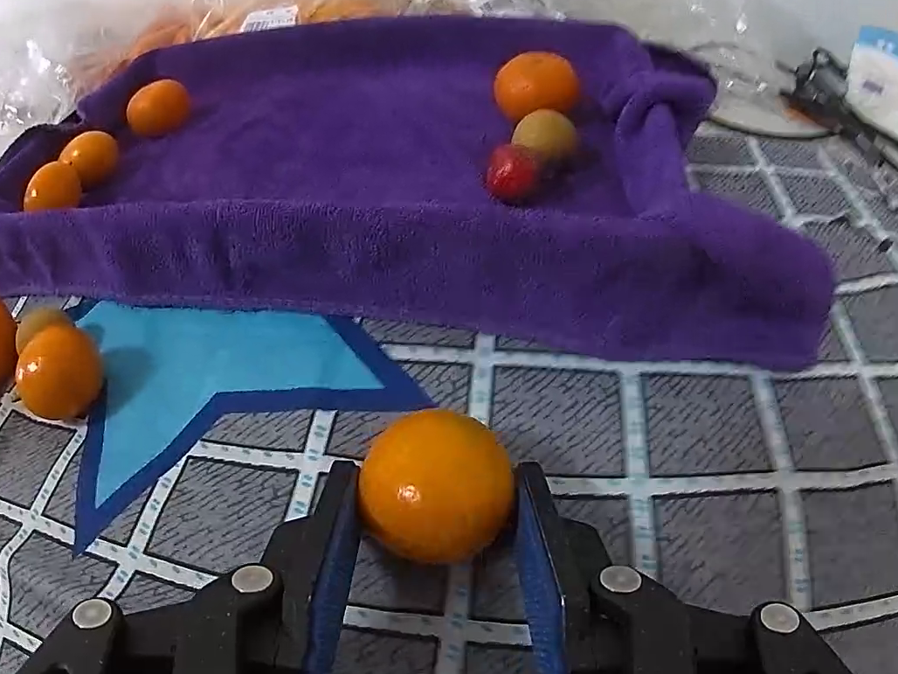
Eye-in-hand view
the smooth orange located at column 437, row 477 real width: 3.2 centimetres.
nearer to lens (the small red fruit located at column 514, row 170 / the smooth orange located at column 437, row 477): The smooth orange.
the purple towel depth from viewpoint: 22.0 centimetres.
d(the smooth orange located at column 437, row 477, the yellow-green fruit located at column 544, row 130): 15.1 centimetres.
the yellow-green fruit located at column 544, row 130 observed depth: 19.8 centimetres.
